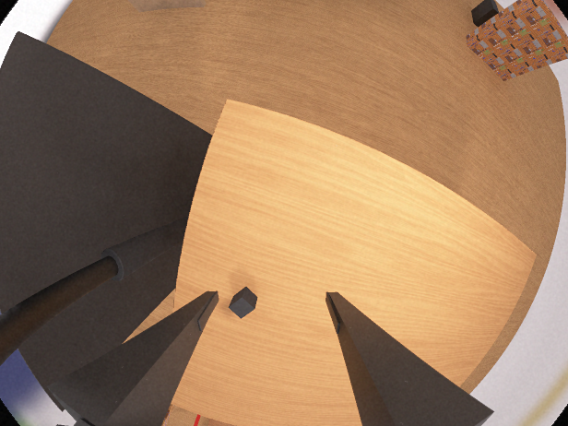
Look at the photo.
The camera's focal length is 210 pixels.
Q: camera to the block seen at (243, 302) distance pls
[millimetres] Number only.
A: 380
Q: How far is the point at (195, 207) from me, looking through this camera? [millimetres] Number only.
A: 401
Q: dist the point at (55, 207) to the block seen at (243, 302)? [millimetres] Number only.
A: 516
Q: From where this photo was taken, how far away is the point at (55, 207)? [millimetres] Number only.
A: 298
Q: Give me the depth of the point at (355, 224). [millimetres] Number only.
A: 403
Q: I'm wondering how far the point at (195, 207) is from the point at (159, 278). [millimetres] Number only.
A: 908
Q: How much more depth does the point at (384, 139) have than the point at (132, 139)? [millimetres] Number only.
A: 702
